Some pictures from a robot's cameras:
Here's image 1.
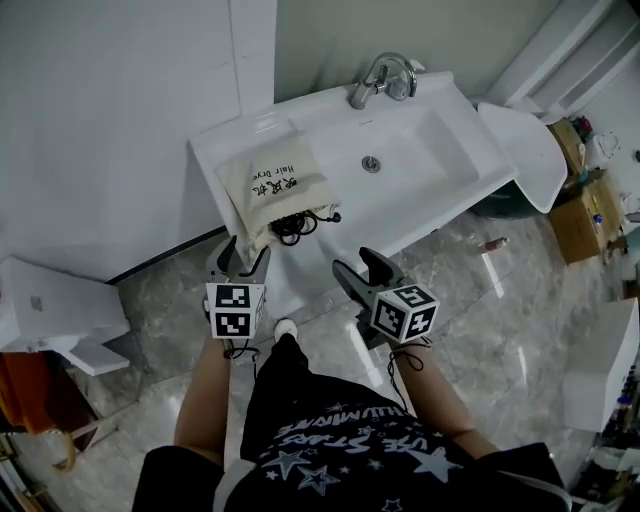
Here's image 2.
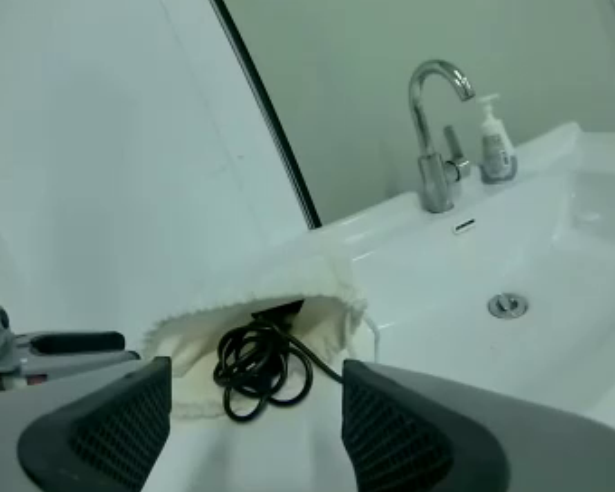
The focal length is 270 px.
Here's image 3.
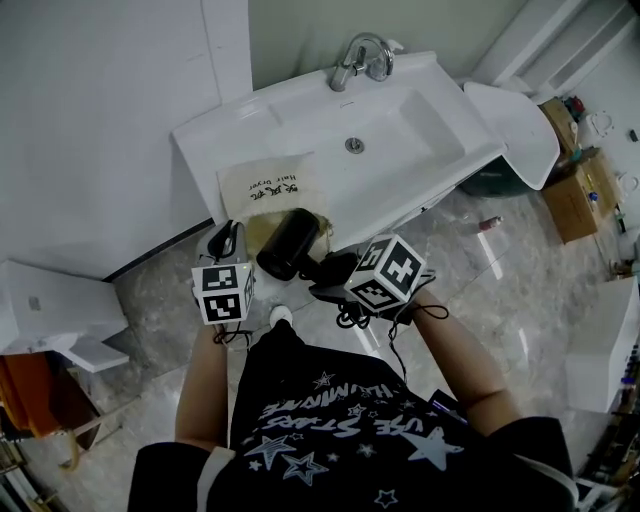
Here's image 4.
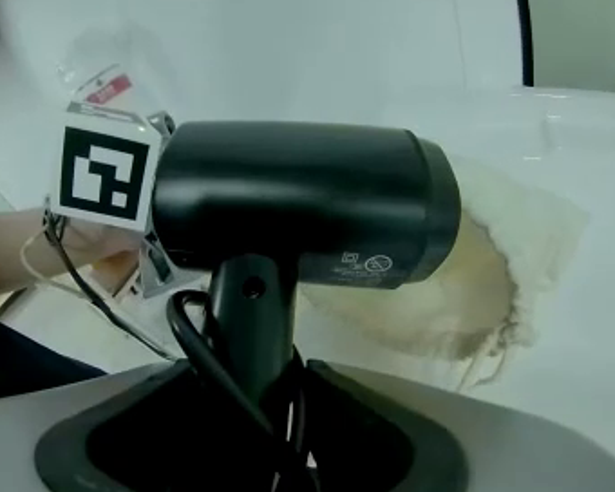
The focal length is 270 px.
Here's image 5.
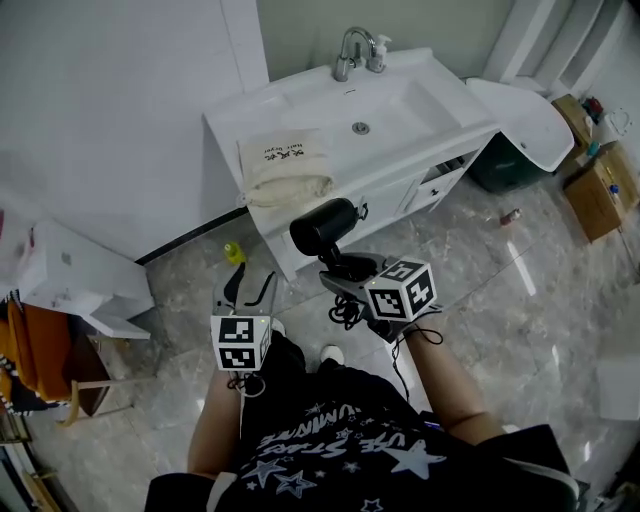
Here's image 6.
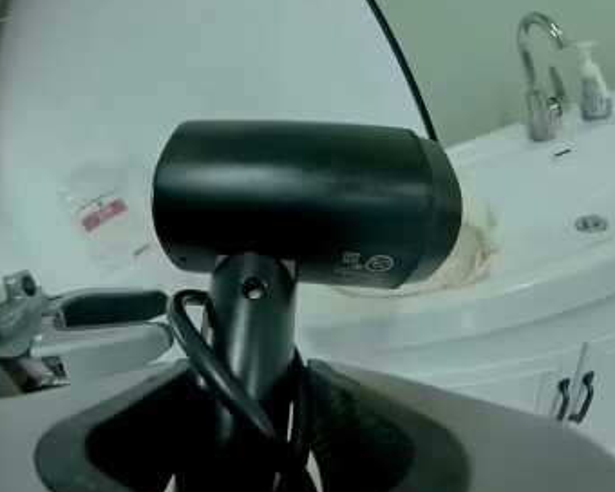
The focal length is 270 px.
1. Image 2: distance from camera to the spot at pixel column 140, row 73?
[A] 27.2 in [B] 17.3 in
B
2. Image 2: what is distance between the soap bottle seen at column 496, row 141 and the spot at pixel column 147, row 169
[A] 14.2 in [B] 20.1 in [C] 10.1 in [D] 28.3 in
D
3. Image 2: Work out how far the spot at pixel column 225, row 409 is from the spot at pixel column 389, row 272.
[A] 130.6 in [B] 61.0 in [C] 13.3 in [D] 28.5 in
C
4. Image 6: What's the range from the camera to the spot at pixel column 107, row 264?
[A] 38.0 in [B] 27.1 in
A
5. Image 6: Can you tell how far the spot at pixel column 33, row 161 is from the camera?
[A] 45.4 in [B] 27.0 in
A
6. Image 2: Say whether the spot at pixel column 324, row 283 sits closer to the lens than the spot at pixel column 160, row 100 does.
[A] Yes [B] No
A
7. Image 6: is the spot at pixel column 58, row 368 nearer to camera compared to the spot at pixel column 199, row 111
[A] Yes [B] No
A
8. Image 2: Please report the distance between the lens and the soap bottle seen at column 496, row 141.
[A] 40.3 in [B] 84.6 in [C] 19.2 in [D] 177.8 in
C
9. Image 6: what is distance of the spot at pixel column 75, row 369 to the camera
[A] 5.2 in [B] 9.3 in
A
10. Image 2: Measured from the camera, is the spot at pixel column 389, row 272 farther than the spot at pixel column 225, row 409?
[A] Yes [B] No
A
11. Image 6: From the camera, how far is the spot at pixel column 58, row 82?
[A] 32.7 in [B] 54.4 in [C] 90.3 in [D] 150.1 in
A
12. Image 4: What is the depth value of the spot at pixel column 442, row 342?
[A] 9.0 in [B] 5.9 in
A
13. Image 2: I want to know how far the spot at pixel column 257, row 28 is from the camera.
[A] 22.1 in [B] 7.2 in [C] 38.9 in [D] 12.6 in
A
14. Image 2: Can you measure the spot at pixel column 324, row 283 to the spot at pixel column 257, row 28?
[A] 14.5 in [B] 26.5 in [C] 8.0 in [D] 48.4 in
B
